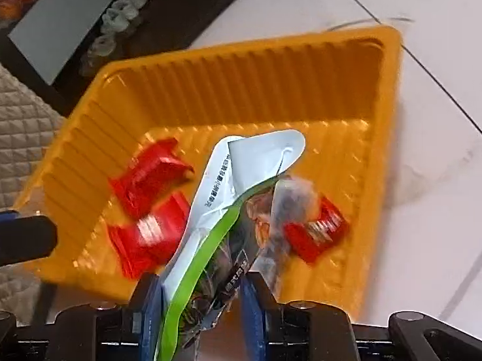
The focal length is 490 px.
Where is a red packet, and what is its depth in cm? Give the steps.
Position in the image: (312, 238)
Edges: (293, 248), (340, 212)
Span in the image = √((340 - 293)² + (248 - 212)²) = 59 px
Actual span ≈ 3.7 cm
Distance from the camera = focal length × actual span / span in the image = 490 × 3.7 / 59 = 30.7 cm
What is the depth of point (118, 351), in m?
0.09
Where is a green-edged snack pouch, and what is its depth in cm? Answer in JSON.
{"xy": [242, 167], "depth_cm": 14.9}
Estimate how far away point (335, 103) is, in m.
0.35
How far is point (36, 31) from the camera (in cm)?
208.1
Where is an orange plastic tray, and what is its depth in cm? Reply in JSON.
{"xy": [323, 84], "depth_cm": 35.0}
